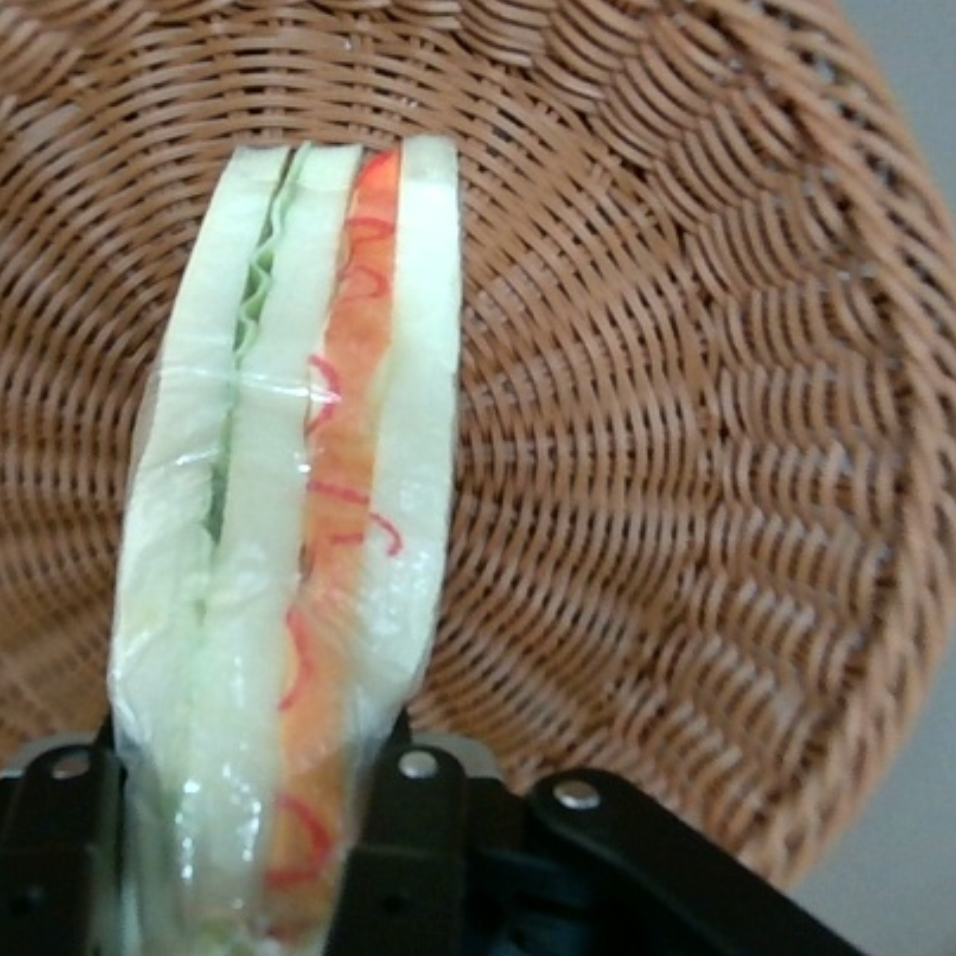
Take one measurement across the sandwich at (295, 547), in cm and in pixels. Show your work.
Real span ≈ 5.1 cm
Edge pixels: (124, 530), (445, 562)
Span in pixels = √((445 - 124)² + (562 - 530)²) = 323 px
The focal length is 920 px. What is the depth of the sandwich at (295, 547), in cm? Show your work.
Depth = focal length × real span / span in pixels = 920 × 5.1 / 323 = 14.5 cm
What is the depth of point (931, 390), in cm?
18.2
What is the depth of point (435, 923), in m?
0.08
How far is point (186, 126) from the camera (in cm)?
22.5
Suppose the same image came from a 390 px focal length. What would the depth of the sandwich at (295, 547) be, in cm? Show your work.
Depth = focal length × real span / span in pixels = 390 × 5.1 / 323 = 6.2 cm
